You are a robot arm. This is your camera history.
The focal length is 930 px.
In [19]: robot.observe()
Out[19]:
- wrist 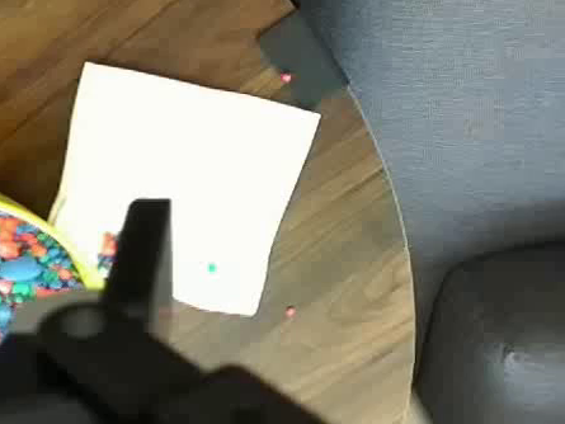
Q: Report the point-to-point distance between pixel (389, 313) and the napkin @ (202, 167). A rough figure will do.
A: Close to 16 cm.
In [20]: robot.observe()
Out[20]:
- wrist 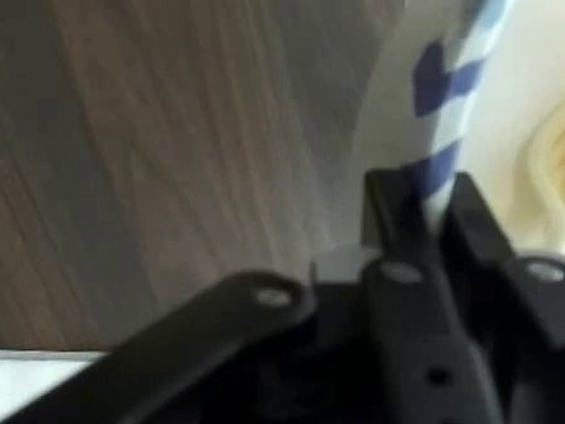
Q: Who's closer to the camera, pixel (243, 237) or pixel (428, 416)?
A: That would be pixel (428, 416).
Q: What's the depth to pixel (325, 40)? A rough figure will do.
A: Somewhere near 52 cm.
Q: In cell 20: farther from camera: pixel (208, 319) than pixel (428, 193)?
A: no
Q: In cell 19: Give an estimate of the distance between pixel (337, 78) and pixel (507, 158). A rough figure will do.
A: Close to 86 cm.
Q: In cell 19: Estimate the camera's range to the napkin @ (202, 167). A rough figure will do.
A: It's about 48 cm away.
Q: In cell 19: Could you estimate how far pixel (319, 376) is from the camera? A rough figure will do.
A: That's 57 cm.
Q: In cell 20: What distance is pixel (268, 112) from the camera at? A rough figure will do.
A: Estimated at 50 cm.
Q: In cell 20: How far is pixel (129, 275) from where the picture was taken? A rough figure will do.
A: 46 cm, roughly.
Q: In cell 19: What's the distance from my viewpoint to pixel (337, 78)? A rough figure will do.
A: I'd estimate 47 cm.
